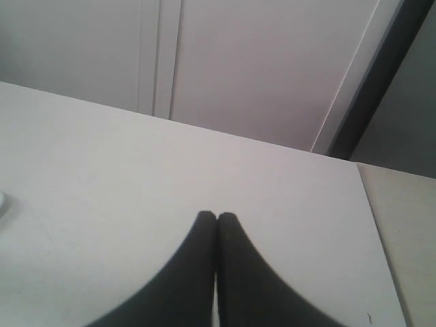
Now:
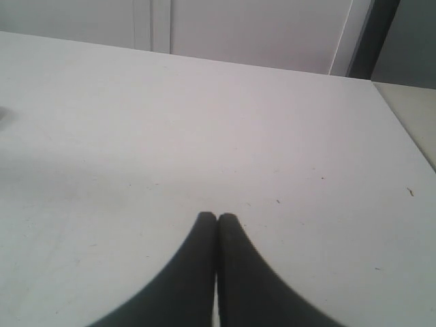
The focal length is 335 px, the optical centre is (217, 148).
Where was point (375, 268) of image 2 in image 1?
out of view
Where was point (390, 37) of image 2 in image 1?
[385, 106]
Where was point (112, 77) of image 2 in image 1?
[115, 153]
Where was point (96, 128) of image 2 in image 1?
[96, 226]
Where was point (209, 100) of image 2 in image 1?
[203, 187]
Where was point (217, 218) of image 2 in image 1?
on the gripper
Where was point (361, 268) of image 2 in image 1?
out of view
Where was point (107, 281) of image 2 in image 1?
out of view
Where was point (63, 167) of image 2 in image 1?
[63, 278]
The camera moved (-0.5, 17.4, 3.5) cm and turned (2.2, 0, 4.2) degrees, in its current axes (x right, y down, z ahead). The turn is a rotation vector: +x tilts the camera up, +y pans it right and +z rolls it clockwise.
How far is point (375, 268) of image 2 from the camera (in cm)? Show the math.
Same point in image 1: out of view, so can't triangulate
Depth ≈ 31.4 cm
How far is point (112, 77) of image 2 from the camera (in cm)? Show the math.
Same point in image 1: (115, 153)
Lens distortion: small
Corrected for the turn = (115, 153) rotated by (-2.2, 0, -4.2) degrees = (116, 173)
Disparity in y = 173 − 77 = 96 px
Pixels from centre = 173 − 148 = 25 px
Depth = (focal length × move down − pixels from centre × move ahead) / disparity = (335 × 17.4 − 25 × 3.5) / 96 = (5829 − 87.5) / 96 = 5741.5 / 96 = 59.8 cm
